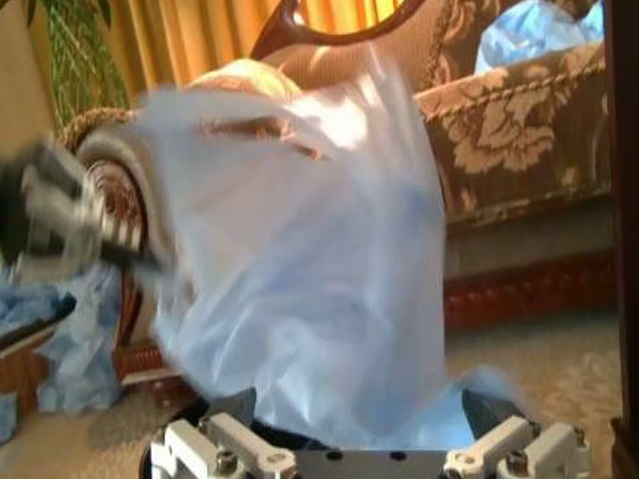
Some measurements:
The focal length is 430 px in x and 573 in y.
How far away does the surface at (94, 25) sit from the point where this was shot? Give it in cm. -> 212.7 centimeters
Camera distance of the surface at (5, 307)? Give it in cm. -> 150.4 centimeters
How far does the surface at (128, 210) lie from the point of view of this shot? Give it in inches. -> 42.7 inches
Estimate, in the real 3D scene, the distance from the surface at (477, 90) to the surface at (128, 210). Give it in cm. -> 83.7 centimeters
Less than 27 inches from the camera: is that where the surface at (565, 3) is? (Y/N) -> N
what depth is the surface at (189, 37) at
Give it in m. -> 2.636 meters
